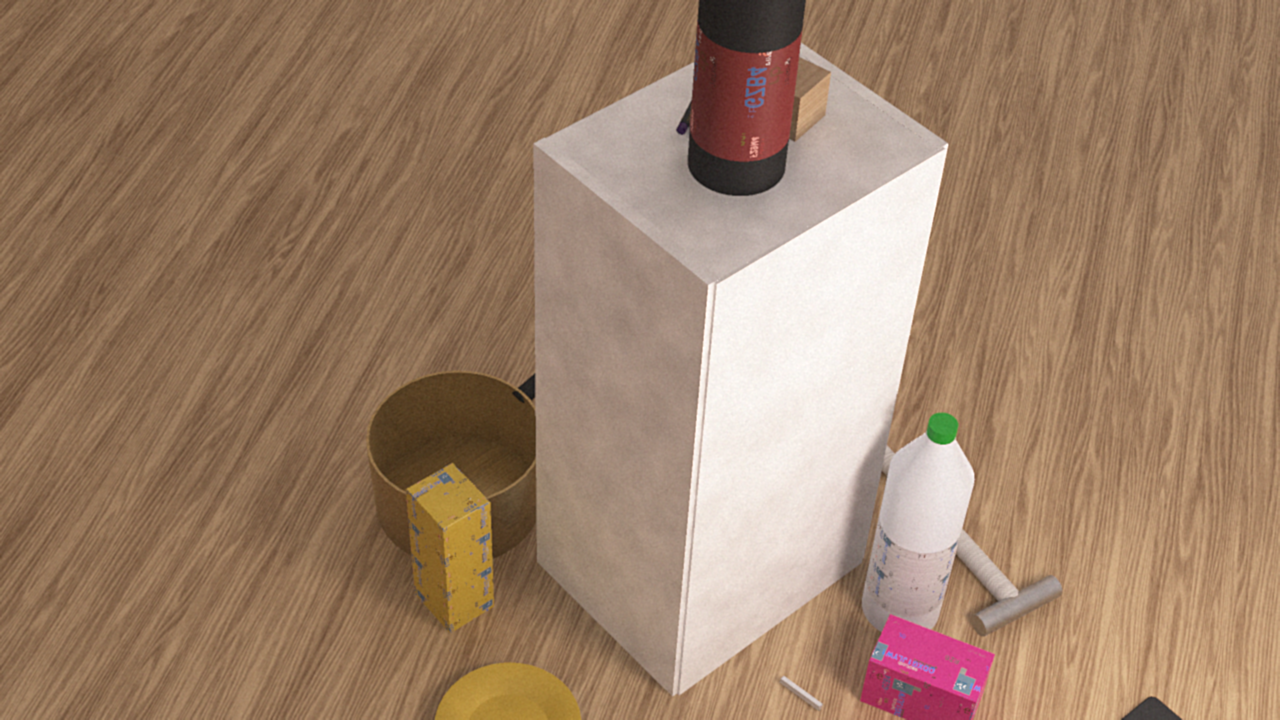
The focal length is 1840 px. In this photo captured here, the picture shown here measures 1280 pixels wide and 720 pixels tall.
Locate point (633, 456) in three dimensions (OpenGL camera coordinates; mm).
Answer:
(-6, -94, -1784)

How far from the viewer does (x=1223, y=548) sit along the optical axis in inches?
84.45

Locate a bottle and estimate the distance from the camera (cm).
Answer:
(919,527), 190.0 cm

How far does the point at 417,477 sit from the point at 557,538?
0.24 metres

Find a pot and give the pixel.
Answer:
[463, 436]

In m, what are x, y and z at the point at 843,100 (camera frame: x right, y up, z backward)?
(0.189, 0.241, -1.707)

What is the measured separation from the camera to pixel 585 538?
6.435 feet

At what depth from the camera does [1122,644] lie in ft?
6.71

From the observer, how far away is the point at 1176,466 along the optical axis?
2.23 meters

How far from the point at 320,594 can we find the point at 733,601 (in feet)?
1.55

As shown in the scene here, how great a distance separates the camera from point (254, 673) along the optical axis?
1.98m

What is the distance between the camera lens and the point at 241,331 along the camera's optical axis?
233.0 cm

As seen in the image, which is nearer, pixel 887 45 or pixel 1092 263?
pixel 1092 263

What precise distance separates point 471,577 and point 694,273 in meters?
0.58

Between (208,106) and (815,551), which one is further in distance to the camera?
(208,106)

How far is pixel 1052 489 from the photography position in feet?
7.21

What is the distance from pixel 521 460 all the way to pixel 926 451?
54.7 centimetres

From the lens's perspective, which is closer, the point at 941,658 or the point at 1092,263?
the point at 941,658

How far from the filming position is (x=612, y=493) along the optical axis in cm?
185.9
